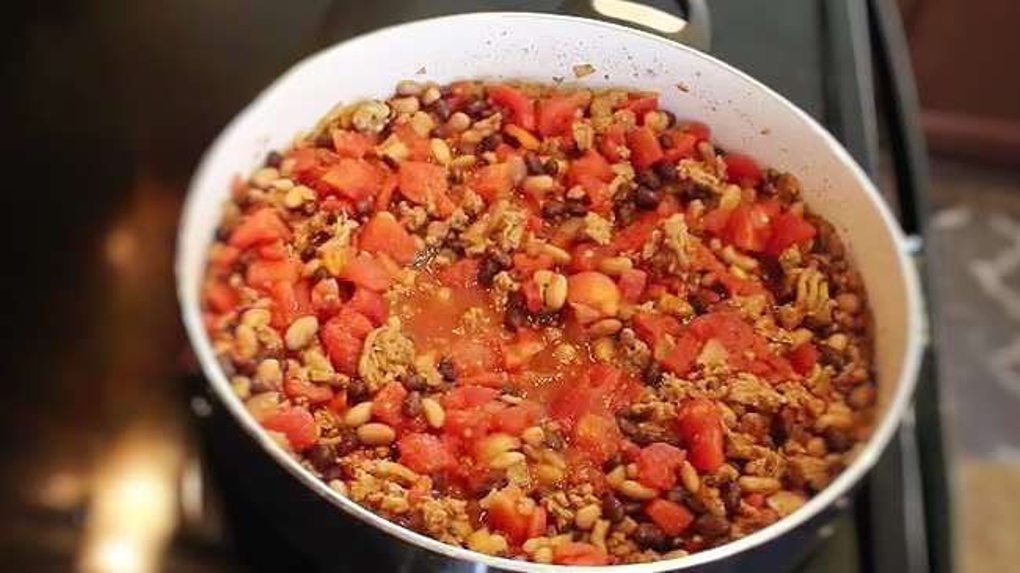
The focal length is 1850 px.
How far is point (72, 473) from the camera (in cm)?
64.8
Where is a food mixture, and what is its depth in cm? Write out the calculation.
Position in the image: (542, 321)
Edges: (212, 255), (871, 391)
Span in pixels = √((871 - 212)² + (391 - 255)²) = 673 px
Real span ≈ 23.6 cm
Distance from the camera = focal length · real span / span in pixels = 1850 · 23.6 / 673 = 64.9 cm
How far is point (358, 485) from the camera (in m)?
0.63
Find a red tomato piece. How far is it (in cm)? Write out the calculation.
Position in the image: (702, 434)
Edges: (694, 399), (710, 471)
Span in pixels = √((710 - 694)² + (471 - 399)²) = 74 px
Real span ≈ 2.6 cm
Distance from the camera = focal length · real span / span in pixels = 1850 · 2.6 / 74 = 65.0 cm
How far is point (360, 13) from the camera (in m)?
0.70
